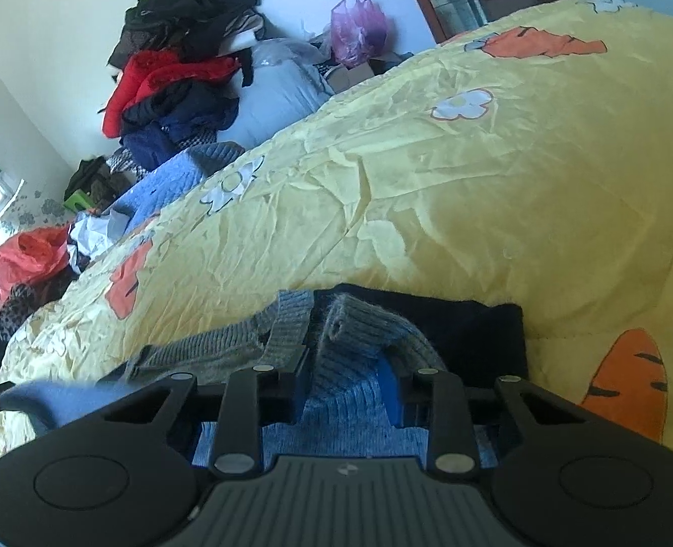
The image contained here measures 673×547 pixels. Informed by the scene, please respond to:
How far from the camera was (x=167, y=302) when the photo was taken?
0.359 meters

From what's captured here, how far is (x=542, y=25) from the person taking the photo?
354mm

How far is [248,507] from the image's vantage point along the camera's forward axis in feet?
0.153

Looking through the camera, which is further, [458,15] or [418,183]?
[458,15]

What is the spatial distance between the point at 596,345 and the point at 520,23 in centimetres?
47.7

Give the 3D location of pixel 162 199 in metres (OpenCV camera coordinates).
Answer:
(-0.359, -0.151, 0.705)

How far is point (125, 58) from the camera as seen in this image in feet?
4.473

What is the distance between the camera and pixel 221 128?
1.534 meters

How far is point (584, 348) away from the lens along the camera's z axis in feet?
0.441

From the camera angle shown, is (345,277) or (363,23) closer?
(345,277)

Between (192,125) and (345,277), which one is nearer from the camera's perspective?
(345,277)

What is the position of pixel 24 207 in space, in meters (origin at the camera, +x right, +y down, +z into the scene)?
(-1.873, -0.383, 1.642)

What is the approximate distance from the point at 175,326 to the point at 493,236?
0.279 metres

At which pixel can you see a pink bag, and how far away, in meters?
[358,27], 1.516 meters

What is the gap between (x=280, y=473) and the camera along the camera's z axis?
55 mm

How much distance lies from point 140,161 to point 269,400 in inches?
63.46

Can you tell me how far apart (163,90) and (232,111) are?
339 millimetres

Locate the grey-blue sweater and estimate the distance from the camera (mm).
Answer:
(351,362), 141 mm

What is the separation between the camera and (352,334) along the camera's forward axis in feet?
0.464

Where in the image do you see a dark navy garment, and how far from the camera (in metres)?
(467,332), 0.142 metres
